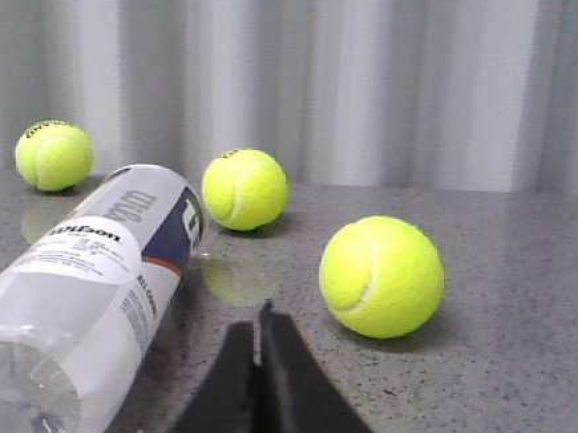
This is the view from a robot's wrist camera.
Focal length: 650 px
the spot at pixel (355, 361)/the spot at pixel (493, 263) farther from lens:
the spot at pixel (493, 263)
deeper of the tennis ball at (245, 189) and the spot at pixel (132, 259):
the tennis ball at (245, 189)
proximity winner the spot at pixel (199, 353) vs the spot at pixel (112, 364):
the spot at pixel (112, 364)
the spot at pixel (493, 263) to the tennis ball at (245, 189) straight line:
18.7 cm
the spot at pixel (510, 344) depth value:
36.1 cm
